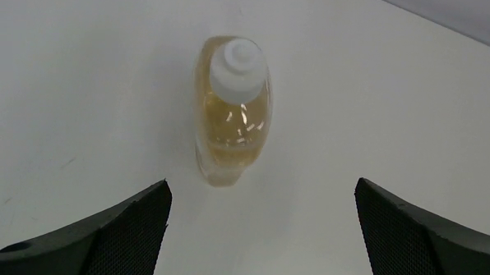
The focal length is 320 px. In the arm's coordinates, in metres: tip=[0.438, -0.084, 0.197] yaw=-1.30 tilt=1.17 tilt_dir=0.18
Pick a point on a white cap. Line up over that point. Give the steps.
White cap: at (238, 64)
Going straight down, the gripper lands at: (227, 216)
Gap right in the image ≈ -0.011 m (as if seen from straight overhead; perspective puts the point's pixel right of the landing spot)
Gap up in the image ≈ 0.064 m
Image right, in the arm's axes = (cos(yaw), sin(yaw)) = (cos(-1.30), sin(-1.30)) = (0.267, -0.964)
Image up, in the arm's axes = (-sin(yaw), cos(yaw)) = (0.964, 0.267)
Move = gap right · image right + gap up · image up = -0.011 · (0.267, -0.964) + 0.064 · (0.964, 0.267) = (0.059, 0.028) m
Goal = tip + move = (0.438, -0.084) + (0.059, 0.028) = (0.497, -0.056) m
Length of the move = √(0.059² + 0.028²) = 0.065 m
Lined up before the move (within 0.02 m)? 0.065 ≥ 0.02, so no
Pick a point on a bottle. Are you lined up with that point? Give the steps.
Bottle: at (233, 104)
Going straight down, the gripper lands at: (227, 216)
Gap right in the image ≈ -0.012 m
Gap up in the image ≈ 0.052 m
Image right, in the arm's axes = (cos(yaw), sin(yaw)) = (cos(-1.30), sin(-1.30)) = (0.267, -0.964)
Image up, in the arm's axes = (-sin(yaw), cos(yaw)) = (0.964, 0.267)
Move = gap right · image right + gap up · image up = -0.012 · (0.267, -0.964) + 0.052 · (0.964, 0.267) = (0.047, 0.025) m
Goal = tip + move = (0.438, -0.084) + (0.047, 0.025) = (0.485, -0.059) m
Length of the move = √(0.047² + 0.025²) = 0.053 m
Lined up (within 0.02 m)? 0.053 ≥ 0.02, so no
